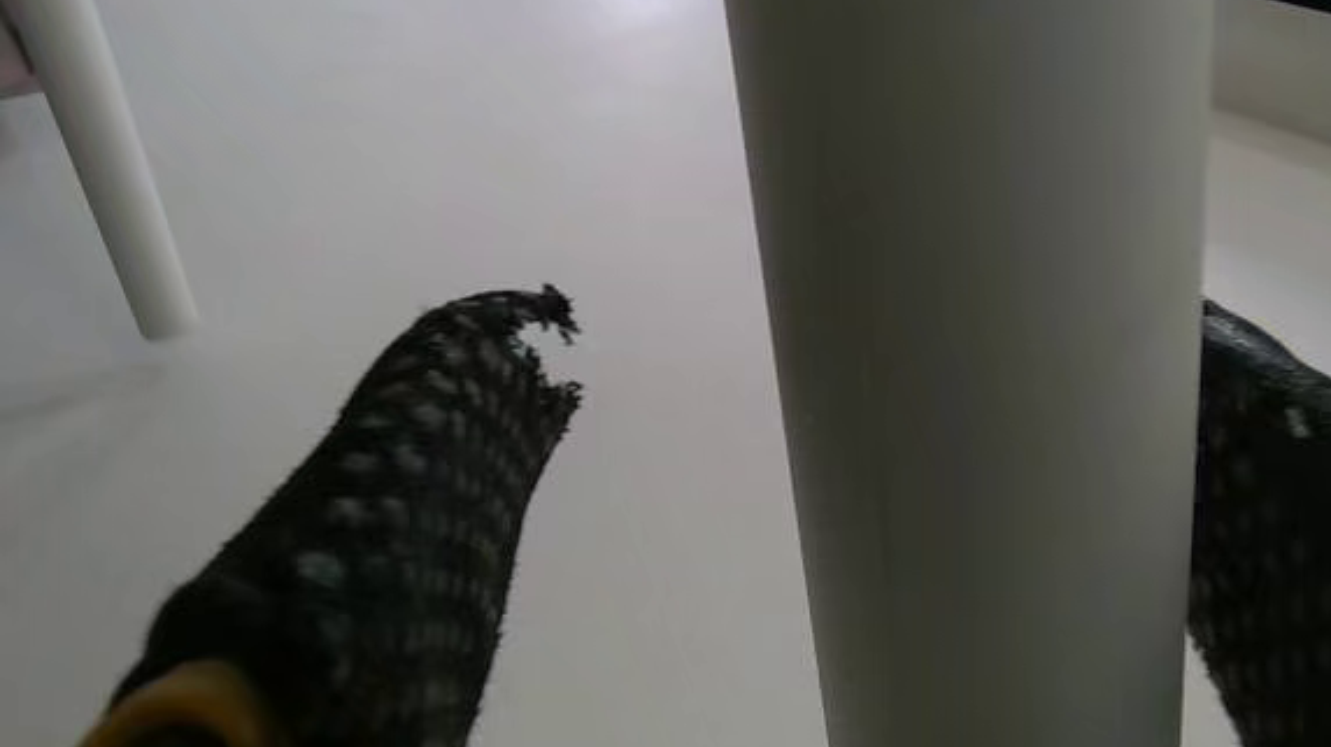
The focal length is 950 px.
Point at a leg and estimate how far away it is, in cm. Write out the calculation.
Location: (964, 257)
Endpoints: (764, 279), (1201, 279)
Size in the image = 1201 - 764 = 437 px
Real size ≈ 3.3 cm
Depth = focal length × real size / size in the image = 950 × 3.3 / 437 = 7.2 cm
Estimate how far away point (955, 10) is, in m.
0.064
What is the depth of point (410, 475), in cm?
6.7
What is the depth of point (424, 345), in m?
0.081
